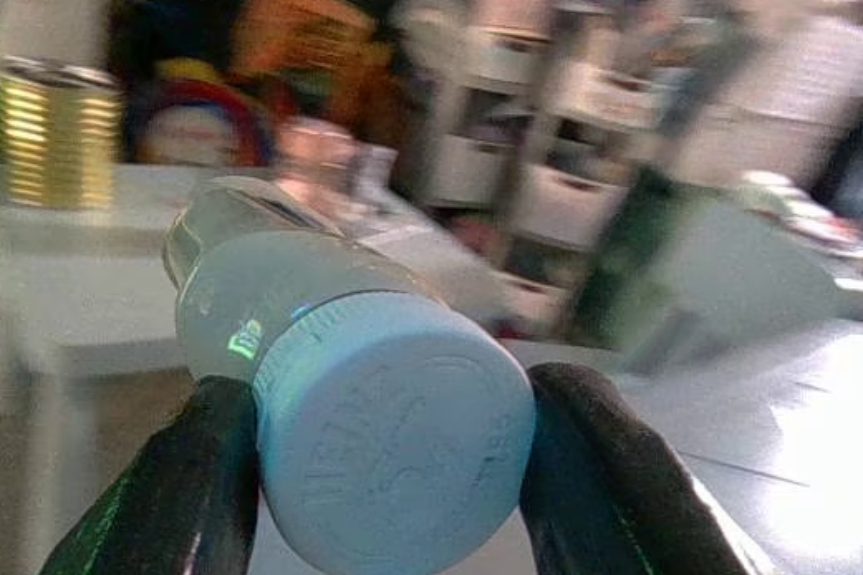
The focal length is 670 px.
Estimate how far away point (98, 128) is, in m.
0.908
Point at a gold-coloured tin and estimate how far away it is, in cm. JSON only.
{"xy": [55, 133], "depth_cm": 88.3}
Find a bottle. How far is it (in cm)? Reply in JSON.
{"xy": [348, 415], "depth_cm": 8.4}
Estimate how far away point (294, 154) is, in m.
0.900
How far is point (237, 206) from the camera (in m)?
0.168
